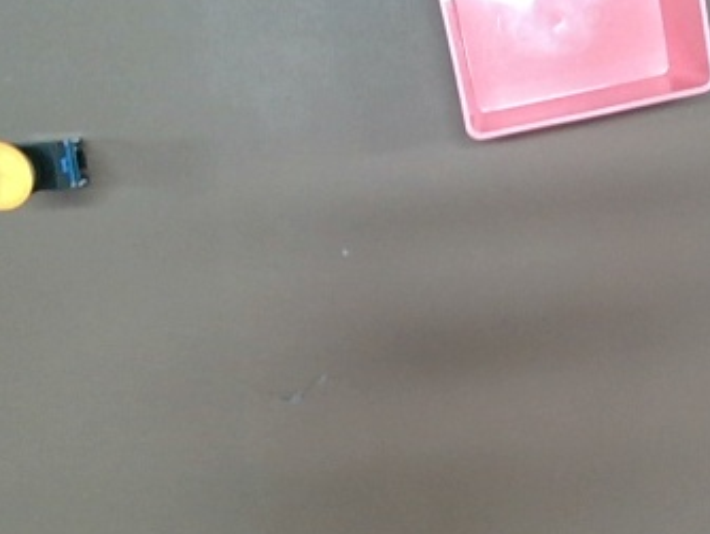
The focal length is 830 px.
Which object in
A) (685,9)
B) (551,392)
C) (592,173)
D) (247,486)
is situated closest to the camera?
(685,9)

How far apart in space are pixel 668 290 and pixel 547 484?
0.543ft

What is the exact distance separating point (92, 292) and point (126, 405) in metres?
0.08

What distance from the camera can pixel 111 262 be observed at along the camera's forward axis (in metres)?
0.58

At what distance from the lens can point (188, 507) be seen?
0.62 metres

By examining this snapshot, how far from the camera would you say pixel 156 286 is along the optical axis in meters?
0.58

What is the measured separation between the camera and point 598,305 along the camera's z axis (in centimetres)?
54.6

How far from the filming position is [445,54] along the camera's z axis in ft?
1.71

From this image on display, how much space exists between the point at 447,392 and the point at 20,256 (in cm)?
30.1

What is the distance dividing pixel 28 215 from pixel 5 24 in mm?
121

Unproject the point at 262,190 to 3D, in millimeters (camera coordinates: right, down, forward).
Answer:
(-59, -50, 555)

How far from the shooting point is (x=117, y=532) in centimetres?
62.8

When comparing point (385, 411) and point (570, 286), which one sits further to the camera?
point (385, 411)

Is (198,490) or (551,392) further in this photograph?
(198,490)

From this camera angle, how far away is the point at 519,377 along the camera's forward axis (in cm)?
56.5

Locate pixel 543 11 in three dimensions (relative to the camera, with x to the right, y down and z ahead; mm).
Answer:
(118, -160, 504)

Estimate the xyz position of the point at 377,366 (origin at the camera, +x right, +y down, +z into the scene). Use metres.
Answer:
(0.017, 0.069, 0.575)

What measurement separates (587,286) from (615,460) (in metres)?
0.13

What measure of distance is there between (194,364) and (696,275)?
0.35m

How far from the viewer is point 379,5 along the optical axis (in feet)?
1.70

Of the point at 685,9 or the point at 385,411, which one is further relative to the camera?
the point at 385,411

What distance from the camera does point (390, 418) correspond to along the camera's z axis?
0.58 metres

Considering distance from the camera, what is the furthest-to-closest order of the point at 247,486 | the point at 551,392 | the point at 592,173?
1. the point at 247,486
2. the point at 551,392
3. the point at 592,173
